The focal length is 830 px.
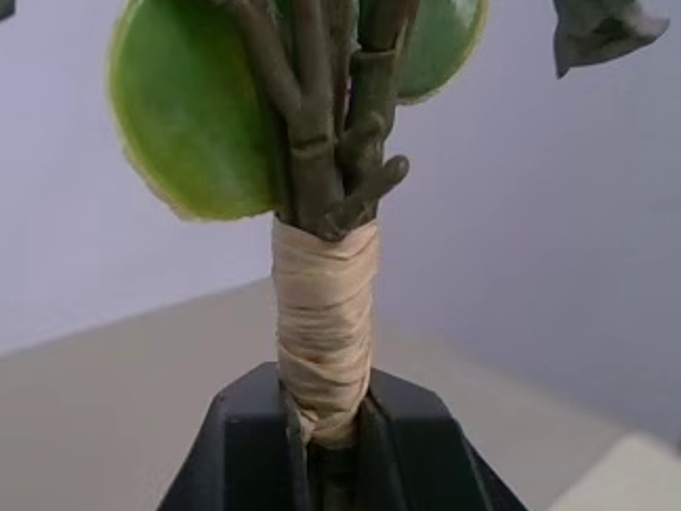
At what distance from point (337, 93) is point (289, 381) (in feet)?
0.095

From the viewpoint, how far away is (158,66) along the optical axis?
0.074m

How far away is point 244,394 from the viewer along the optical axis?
84mm

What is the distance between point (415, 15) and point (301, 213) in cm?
2.1

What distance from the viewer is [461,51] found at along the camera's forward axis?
8.8 cm

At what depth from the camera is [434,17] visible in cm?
8.5

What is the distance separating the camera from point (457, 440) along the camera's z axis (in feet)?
0.263

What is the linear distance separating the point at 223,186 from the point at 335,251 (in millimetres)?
12

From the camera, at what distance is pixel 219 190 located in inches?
3.10

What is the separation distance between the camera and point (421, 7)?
0.084 meters

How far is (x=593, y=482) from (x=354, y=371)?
2.173 ft

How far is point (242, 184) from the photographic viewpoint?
79 mm

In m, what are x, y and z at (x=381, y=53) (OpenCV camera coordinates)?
(0.003, -0.018, 0.078)

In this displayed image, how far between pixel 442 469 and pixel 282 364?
0.020m

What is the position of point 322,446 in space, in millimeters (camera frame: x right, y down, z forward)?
(-2, 20, 86)

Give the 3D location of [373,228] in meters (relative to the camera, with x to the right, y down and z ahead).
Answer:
(0.003, -0.003, 0.083)

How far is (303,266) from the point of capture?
0.081 m
